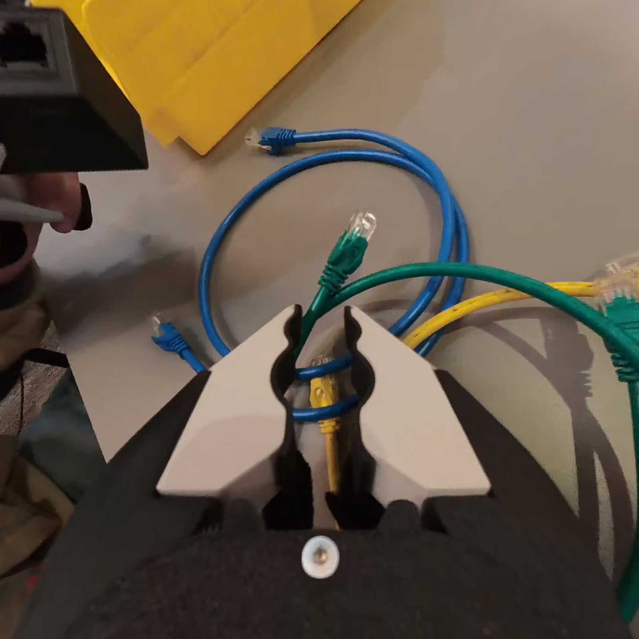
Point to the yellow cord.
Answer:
(478, 302)

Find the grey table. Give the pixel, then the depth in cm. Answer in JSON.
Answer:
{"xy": [519, 128], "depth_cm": 18.6}

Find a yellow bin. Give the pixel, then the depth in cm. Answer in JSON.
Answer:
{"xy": [215, 47], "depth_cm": 22.6}

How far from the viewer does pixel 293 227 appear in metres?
0.21

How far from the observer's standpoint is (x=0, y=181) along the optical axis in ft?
0.56

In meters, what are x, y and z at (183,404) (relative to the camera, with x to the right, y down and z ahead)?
(-0.036, 0.023, 0.082)

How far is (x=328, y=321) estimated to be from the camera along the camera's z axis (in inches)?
7.11

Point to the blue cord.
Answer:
(448, 217)

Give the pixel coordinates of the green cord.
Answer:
[478, 274]

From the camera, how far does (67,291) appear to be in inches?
10.54

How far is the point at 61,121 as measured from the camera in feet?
0.36

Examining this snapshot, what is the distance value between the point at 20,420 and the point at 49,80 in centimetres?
164.1

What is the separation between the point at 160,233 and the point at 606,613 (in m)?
0.29

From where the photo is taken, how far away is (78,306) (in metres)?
0.26

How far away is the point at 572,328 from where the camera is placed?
0.14 meters

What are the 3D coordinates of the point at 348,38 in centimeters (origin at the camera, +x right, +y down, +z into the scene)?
(2.4, -22.1, 26.5)

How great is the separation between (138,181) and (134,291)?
113 mm

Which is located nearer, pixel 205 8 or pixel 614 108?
pixel 614 108

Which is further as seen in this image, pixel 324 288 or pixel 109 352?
pixel 109 352

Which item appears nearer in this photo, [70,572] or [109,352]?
[70,572]

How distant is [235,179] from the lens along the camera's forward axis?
9.83 inches

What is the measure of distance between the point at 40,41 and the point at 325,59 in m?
0.23
